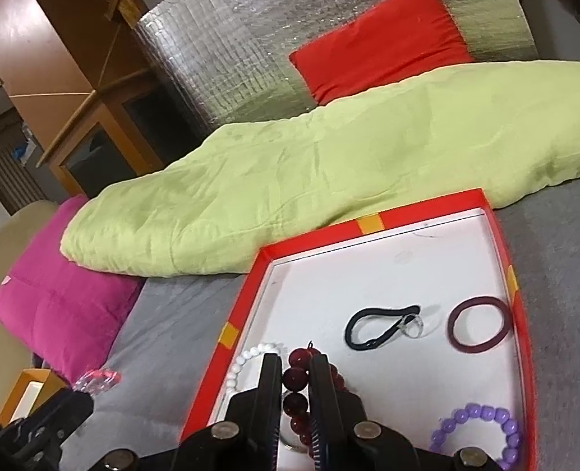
### How much distance separates the camera from pixel (109, 400)?
A: 0.108 m B: 0.747 m C: 0.206 m D: 0.392 m
D

### What is the true 3D distance from pixel (28, 284) to pixel (297, 90)?
A: 2.623 m B: 0.830 m C: 1.787 m D: 1.218 m
B

### Determine the distance from pixel (555, 75) to pixel (109, 400).
A: 0.697 m B: 0.229 m C: 1.216 m D: 0.400 m
A

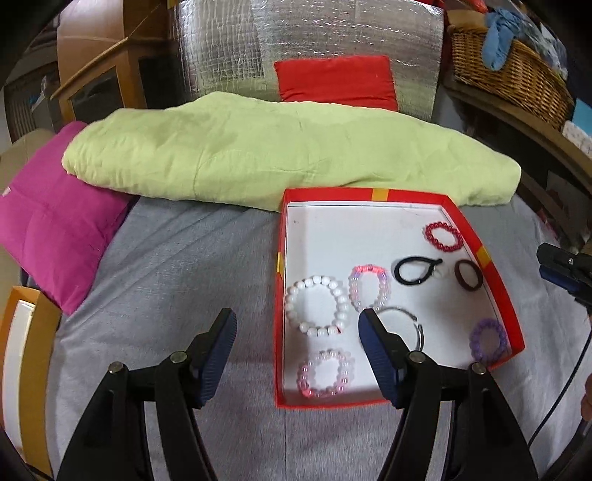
### How much distance separates the camera from the folded light green blanket at (280, 152)?
A: 0.079 m B: 0.149 m C: 0.282 m D: 0.533 m
C

### What is the true 3D distance from the folded light green blanket at (280, 152) to the red cushion at (336, 81)?
A: 0.925 m B: 0.555 m
B

### Determine the distance from pixel (261, 302) to pixel (158, 339).
A: 0.250 m B: 0.062 m C: 0.124 m
C

